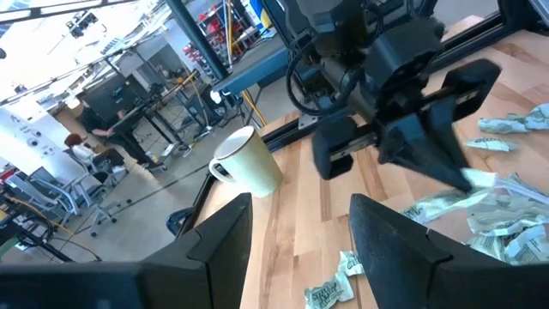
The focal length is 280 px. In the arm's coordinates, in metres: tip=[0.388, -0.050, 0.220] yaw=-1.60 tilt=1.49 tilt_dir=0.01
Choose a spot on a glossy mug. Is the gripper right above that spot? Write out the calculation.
Glossy mug: at (250, 161)
Spot straight below the gripper: below the image
Error right in the image: about -0.130 m
Error up in the image: about 0.361 m
Image right, in the arm's axes = (cos(yaw), sin(yaw)) = (cos(-1.60), sin(-1.60)) = (-0.029, -1.000)
Image up, in the arm's axes = (-sin(yaw), cos(yaw)) = (1.000, -0.029)
Move = error right * image right + error up * image up = -0.130 * (-0.029, -1.000) + 0.361 * (1.000, -0.029) = (0.365, 0.120) m
New position = tip + move = (0.388, -0.050) + (0.365, 0.120) = (0.753, 0.070) m
Length of the move = sqrt(0.365^2 + 0.120^2) = 0.384 m
Lined up (within 0.02 m)? 0.384 >= 0.02, so no
